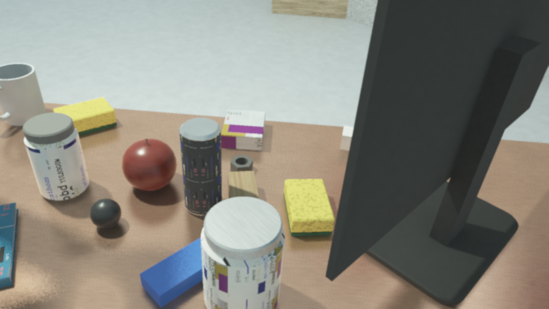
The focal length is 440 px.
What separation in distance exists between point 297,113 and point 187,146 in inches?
65.10

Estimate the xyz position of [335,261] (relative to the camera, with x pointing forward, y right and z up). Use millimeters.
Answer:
(391, 54, -95)

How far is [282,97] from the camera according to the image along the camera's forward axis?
2.31 metres

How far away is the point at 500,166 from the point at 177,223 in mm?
556

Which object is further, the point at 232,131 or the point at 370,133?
the point at 232,131

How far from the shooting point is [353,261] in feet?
1.39

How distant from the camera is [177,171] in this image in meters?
0.70

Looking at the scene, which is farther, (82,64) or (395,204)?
(82,64)

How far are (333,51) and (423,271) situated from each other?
2476mm

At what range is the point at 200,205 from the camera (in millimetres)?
606

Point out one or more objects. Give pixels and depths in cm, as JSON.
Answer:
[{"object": "box", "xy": [243, 130], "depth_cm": 76.2}, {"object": "can", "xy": [201, 164], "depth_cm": 56.6}, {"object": "sponge", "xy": [308, 207], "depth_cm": 60.5}, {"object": "jar", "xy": [56, 156], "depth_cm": 58.3}]

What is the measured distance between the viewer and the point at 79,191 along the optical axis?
24.97 inches

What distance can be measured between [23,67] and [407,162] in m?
0.71

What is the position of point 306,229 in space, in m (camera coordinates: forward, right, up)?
(0.594, 0.043, -0.101)

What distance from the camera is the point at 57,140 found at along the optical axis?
1.889ft

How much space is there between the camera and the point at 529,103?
70.0cm

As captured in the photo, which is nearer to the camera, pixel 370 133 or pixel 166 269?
pixel 370 133

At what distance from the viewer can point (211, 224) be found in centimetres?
43.9
